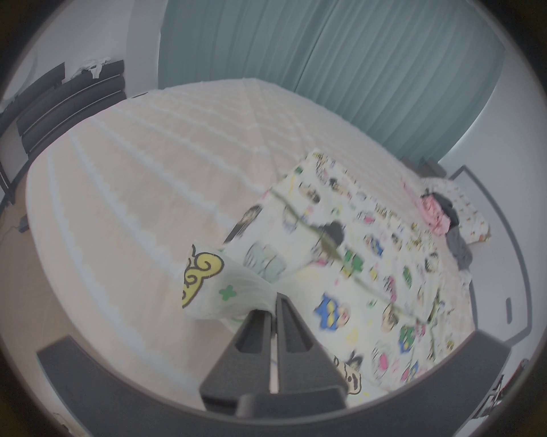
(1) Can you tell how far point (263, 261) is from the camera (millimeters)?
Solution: 156 millimeters
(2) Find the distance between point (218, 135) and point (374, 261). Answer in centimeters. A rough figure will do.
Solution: 38 centimeters
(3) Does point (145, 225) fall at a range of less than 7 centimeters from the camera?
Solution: nope
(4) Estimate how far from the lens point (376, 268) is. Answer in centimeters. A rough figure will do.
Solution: 21 centimeters
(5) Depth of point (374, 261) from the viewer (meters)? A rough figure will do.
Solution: 0.22 meters
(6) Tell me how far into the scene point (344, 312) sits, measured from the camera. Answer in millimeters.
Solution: 150 millimeters
